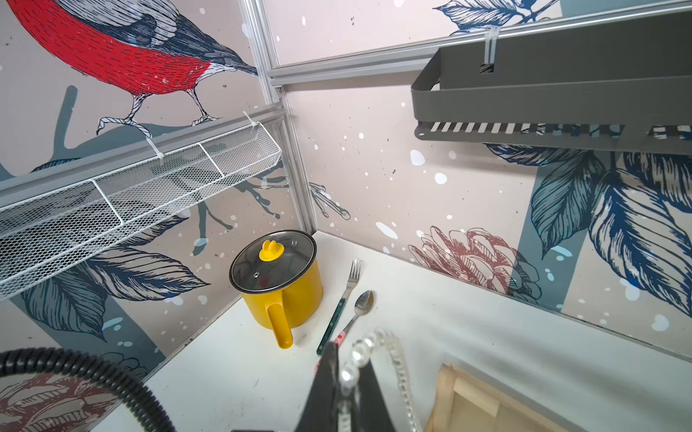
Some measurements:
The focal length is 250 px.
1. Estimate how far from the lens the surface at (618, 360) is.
approx. 38 cm
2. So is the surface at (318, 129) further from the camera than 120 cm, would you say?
nope
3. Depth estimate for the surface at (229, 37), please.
approx. 52 cm
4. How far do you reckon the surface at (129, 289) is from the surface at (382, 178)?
approx. 55 cm
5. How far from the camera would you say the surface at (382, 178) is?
approx. 58 cm
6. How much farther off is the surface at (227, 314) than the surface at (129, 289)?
approx. 9 cm
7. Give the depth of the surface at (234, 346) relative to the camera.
approx. 49 cm
